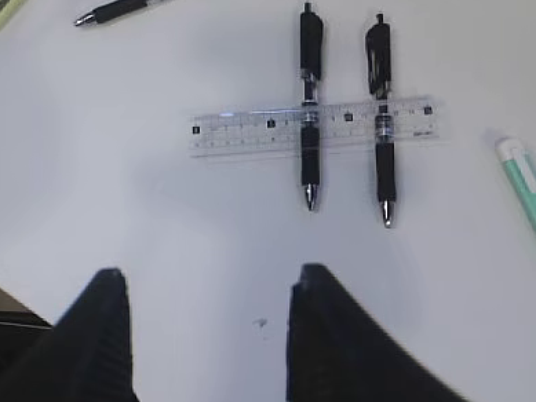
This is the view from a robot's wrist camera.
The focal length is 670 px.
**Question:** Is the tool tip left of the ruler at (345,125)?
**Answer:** yes

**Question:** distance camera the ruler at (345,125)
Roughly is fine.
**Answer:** 17 inches

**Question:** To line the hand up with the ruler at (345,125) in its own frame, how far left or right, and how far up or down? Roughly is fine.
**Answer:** 4 inches to the right, 4 inches down

